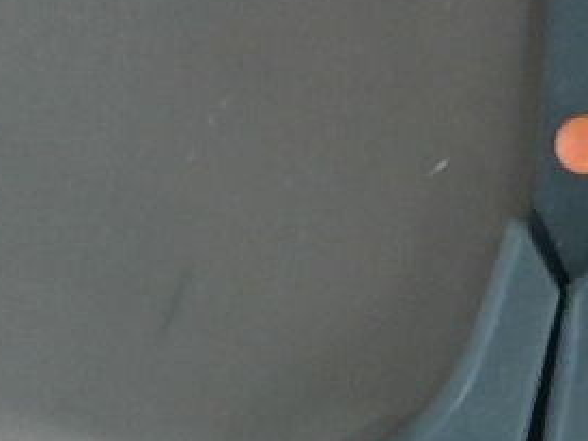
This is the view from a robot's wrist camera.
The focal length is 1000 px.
(1) what depth is the surface at (14, 394) at
[a] 38.0 centimeters
[b] 74.7 centimeters
[c] 19.3 centimeters
Solution: [c]
(2) How far off is the surface at (132, 72) from whoever took this picture?
[a] 18.1 centimeters
[b] 9.8 centimeters
Solution: [a]
(3) Not the pixel distance, the real one: how far is the surface at (296, 360) from the surface at (248, 340)?
Solution: 0.9 centimeters.
(4) How far from the camera would you say the surface at (556, 244) is?
[a] 49.2 centimeters
[b] 83.3 centimeters
[c] 17.1 centimeters
[d] 29.0 centimeters
Solution: [c]
(5) How much distance separates the camera from the surface at (248, 340)?
[a] 32.7 centimeters
[b] 18.6 centimeters
Solution: [b]
(6) i need the depth for the surface at (449, 76)
[a] 73.1 centimeters
[b] 35.8 centimeters
[c] 149.6 centimeters
[d] 17.5 centimeters
Solution: [d]
(7) What depth would a depth sensor at the camera report for the surface at (434, 418)?
[a] 17.2 centimeters
[b] 8.2 centimeters
[c] 3.9 centimeters
Solution: [a]
(8) What is the depth value of the surface at (296, 360)?
[a] 18.5 centimeters
[b] 31.3 centimeters
Solution: [a]
